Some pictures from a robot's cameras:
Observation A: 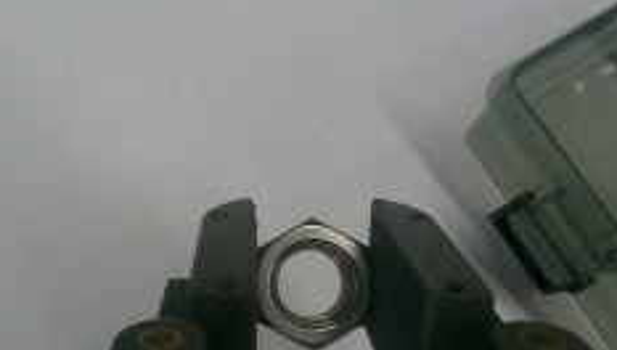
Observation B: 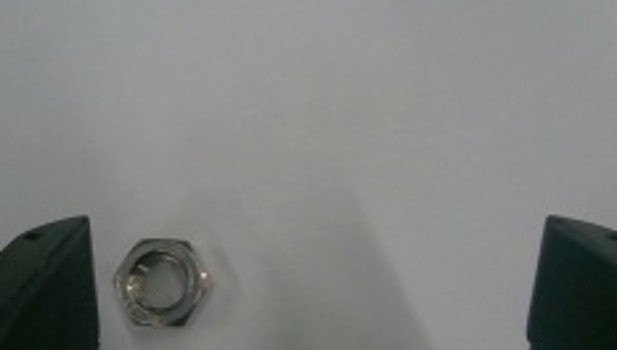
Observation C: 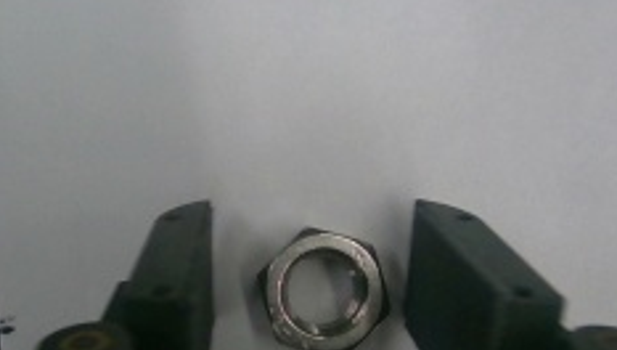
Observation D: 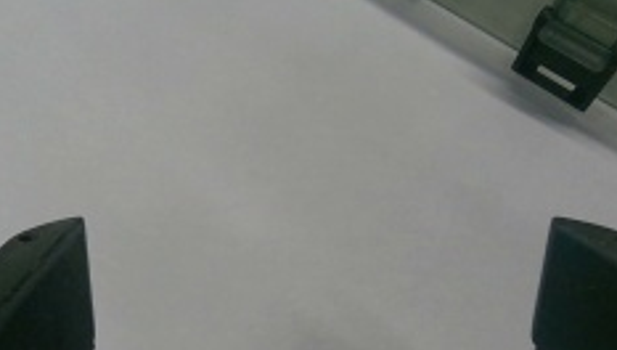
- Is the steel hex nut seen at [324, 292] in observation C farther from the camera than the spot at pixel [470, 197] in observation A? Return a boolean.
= false
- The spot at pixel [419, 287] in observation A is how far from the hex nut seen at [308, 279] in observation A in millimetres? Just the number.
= 90
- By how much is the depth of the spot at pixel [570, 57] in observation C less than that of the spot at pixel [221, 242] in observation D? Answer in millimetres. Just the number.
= 48
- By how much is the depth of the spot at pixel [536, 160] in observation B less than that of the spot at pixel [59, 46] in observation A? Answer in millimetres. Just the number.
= 24
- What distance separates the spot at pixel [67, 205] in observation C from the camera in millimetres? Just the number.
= 110
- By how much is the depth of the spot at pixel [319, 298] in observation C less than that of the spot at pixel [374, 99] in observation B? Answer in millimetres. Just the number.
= 52
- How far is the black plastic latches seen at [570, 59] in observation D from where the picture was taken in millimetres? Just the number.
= 180
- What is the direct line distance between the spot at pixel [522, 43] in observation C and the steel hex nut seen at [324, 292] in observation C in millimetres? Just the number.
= 63
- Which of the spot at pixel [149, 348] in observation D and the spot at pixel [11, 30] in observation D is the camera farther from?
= spot at pixel [11, 30] in observation D
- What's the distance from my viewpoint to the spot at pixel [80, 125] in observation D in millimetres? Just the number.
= 188
